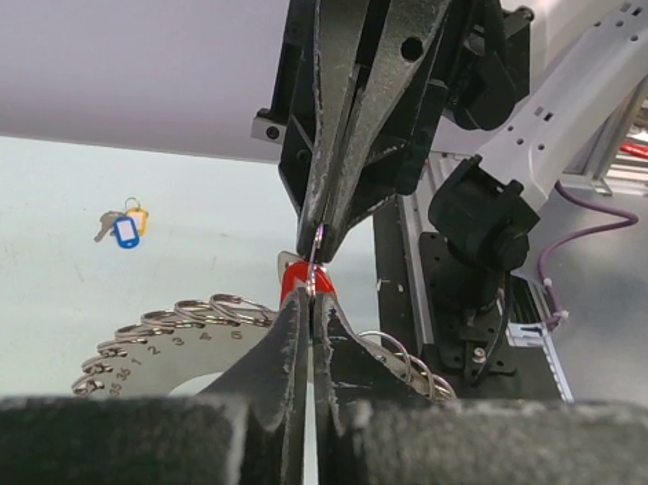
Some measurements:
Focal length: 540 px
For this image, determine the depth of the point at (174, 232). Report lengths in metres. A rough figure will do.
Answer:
0.61 metres.
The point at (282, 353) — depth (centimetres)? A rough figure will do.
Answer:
10 centimetres.
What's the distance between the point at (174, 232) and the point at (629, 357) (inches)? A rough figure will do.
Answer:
19 inches.
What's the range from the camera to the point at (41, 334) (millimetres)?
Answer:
479 millimetres.
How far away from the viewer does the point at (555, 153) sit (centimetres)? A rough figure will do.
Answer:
45 centimetres.
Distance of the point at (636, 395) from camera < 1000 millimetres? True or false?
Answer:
True.
